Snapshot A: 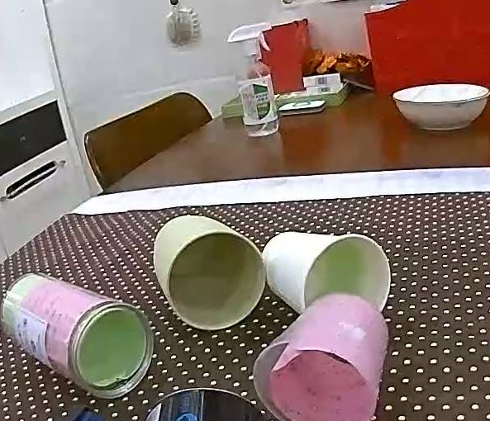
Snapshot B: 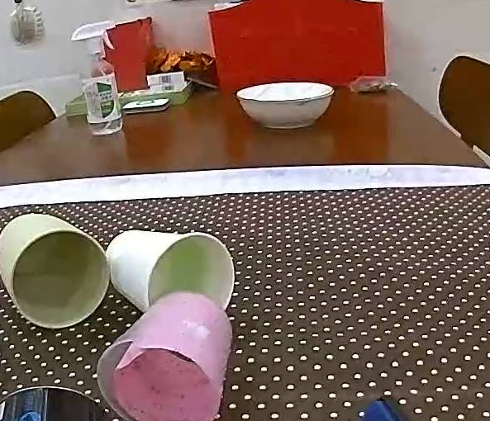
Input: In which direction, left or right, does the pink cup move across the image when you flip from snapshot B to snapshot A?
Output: Right.
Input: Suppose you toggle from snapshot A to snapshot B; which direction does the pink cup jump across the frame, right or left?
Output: Left.
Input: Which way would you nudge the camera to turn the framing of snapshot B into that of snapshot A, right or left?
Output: Left.
